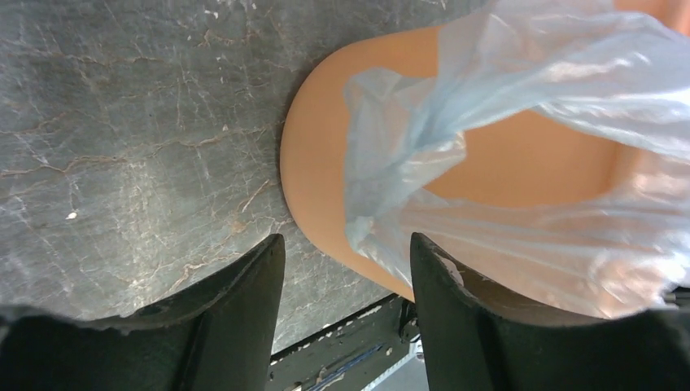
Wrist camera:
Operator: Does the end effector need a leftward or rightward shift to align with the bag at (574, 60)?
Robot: right
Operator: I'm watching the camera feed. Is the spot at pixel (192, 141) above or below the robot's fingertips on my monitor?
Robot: above
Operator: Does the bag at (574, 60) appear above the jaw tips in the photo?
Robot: yes
